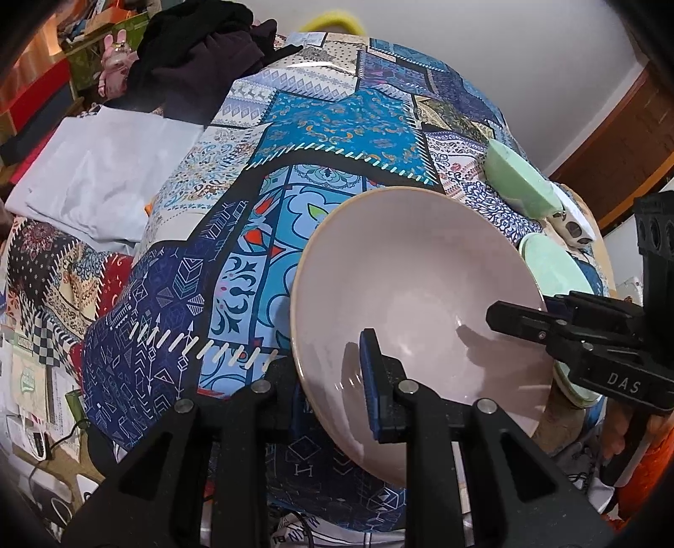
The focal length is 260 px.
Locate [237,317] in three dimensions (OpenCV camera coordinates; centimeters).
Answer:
(-5.8, 2.6, 14.1)

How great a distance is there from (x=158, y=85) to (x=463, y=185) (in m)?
0.562

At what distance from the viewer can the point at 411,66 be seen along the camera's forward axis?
0.551 metres

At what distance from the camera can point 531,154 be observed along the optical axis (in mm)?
1638

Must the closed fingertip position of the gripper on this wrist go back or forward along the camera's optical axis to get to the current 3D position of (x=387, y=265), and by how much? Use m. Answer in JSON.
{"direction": "forward", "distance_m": 0.021}

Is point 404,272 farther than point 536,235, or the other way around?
point 536,235

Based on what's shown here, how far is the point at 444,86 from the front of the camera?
52.6 centimetres

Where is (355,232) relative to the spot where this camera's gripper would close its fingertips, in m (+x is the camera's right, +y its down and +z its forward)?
(0.010, -0.055, 0.002)

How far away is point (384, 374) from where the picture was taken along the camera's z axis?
85 mm

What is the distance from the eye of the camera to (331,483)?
10.5 cm

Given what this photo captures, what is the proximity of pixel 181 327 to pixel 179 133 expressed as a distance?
0.384m

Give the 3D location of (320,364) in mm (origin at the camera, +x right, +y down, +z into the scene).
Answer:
(-7, 36, 96)

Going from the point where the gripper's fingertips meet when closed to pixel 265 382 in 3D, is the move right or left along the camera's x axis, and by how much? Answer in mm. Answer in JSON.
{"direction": "left", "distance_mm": 24}

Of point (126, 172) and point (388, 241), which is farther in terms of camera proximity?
point (126, 172)

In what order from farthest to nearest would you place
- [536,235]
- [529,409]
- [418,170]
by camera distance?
1. [418,170]
2. [536,235]
3. [529,409]

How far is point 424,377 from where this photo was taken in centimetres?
13.9

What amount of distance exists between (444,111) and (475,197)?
241mm

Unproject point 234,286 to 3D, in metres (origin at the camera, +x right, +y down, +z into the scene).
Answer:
(-0.064, 0.008, 0.151)

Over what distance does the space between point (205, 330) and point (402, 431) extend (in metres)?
0.122

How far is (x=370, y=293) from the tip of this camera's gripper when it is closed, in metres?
0.033

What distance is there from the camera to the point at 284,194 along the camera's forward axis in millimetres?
197

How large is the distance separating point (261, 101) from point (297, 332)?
0.442m

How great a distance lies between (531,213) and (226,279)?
13.77 inches

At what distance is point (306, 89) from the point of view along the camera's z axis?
15.61 inches

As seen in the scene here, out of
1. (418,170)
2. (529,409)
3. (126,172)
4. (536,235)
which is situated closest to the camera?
(529,409)

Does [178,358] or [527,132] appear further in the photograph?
[527,132]

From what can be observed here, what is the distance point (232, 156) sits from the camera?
28.3 cm
